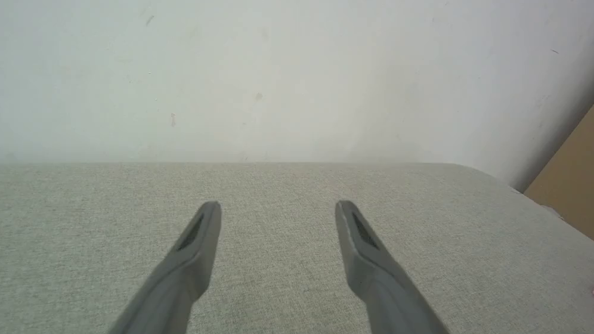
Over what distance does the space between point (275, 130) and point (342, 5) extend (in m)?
0.21

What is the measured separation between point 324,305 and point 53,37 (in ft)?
1.35

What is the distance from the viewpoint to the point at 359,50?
0.49 m

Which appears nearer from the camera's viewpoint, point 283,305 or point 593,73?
point 283,305

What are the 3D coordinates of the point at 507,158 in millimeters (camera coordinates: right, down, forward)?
(608, -23, 848)

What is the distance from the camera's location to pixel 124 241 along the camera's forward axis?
0.20 meters

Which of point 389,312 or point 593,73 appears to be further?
point 593,73

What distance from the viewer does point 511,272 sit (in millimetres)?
277

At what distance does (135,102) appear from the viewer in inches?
15.79

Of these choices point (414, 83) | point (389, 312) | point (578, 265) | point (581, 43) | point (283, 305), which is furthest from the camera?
point (581, 43)

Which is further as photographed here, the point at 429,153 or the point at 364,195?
the point at 429,153

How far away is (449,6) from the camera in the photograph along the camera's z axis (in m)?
0.51

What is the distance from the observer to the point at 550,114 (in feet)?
2.67

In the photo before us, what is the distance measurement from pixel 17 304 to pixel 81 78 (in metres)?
0.31

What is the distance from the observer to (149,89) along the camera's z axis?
399mm

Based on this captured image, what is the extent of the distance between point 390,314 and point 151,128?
0.44 meters

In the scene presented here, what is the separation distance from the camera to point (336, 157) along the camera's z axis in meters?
0.59

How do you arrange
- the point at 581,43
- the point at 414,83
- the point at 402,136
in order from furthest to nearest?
1. the point at 581,43
2. the point at 402,136
3. the point at 414,83

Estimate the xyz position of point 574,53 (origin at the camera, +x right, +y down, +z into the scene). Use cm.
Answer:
(67.7, -27.8, 71.4)

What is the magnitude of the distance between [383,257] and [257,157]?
452mm

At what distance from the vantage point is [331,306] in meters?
0.19

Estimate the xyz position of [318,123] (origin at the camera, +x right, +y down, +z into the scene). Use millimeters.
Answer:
(38, -78, 533)

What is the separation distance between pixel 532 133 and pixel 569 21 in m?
0.29
